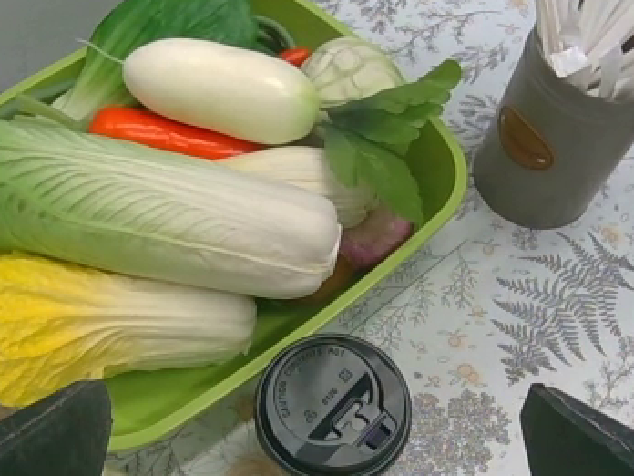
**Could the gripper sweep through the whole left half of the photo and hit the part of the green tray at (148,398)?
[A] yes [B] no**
A

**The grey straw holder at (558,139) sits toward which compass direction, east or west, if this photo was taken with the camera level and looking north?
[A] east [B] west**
A

